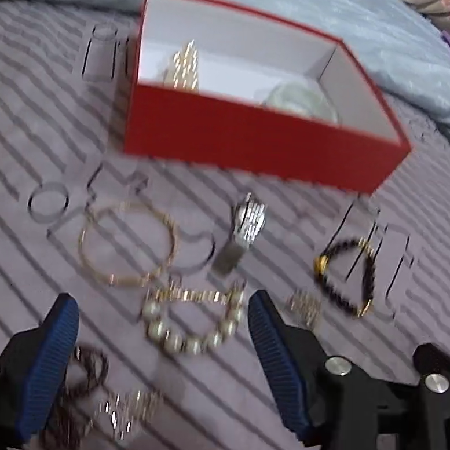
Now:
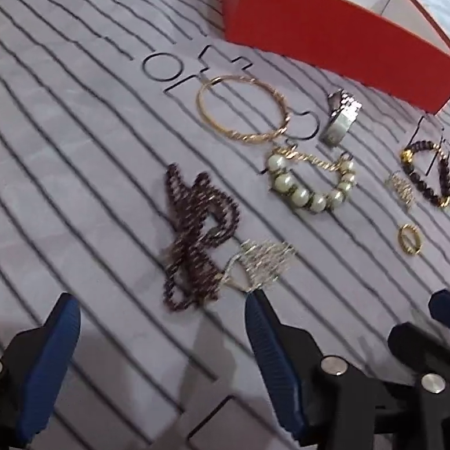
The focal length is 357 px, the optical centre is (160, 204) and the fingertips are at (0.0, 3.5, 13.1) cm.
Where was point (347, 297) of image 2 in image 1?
[220, 437]
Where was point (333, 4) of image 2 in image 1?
[232, 109]
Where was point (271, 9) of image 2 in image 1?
[164, 122]
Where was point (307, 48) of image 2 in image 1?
[212, 153]
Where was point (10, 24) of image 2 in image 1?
out of view
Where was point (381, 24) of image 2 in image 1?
[294, 122]
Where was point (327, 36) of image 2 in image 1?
[232, 140]
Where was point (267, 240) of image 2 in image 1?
[135, 387]
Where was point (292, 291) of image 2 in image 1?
[157, 437]
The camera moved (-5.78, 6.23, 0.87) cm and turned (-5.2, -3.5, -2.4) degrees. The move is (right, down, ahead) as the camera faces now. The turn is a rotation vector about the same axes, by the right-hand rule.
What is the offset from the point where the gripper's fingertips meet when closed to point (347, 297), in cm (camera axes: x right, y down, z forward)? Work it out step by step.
Same point in image 1: (220, 437)
Lens distortion: too large to triangulate
Estimated depth ≈ 15.8 cm
Right of the camera ≈ 9.5 cm
Down from the camera ≈ 4.7 cm
Offset = (right, down, depth) − fingertips = (9.5, 4.7, 15.8) − (0.0, 3.5, 13.1) = (9.5, 1.2, 2.7) cm
If I closed now, would that point be between the fingertips? no
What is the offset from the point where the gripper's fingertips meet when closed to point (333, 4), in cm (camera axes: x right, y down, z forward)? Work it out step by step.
Same point in image 1: (232, 109)
Lens distortion: too large to triangulate
Estimated depth ≈ 19.7 cm
Right of the camera ≈ 11.9 cm
Down from the camera ≈ -13.8 cm
Offset = (right, down, depth) − fingertips = (11.9, -13.8, 19.7) − (0.0, 3.5, 13.1) = (11.9, -17.3, 6.6) cm
If I closed now, would that point be between the fingertips? no
